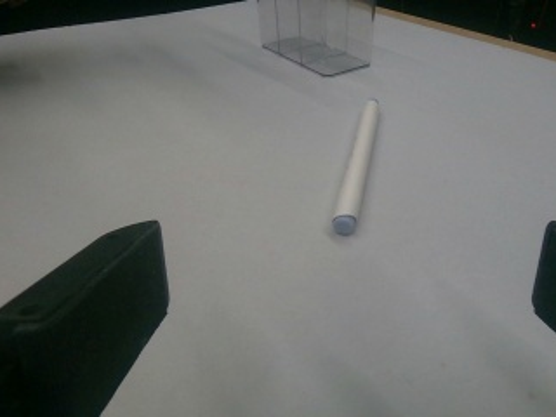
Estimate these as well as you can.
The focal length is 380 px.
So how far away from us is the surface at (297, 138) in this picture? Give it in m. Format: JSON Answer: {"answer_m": 0.267}
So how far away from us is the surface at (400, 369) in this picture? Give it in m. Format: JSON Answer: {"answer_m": 0.131}
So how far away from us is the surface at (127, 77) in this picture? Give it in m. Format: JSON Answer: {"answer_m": 0.380}
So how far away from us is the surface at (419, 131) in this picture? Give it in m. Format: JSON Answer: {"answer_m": 0.266}
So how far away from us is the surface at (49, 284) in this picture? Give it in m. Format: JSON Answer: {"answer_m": 0.065}
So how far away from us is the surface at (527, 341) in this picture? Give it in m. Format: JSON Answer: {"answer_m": 0.135}
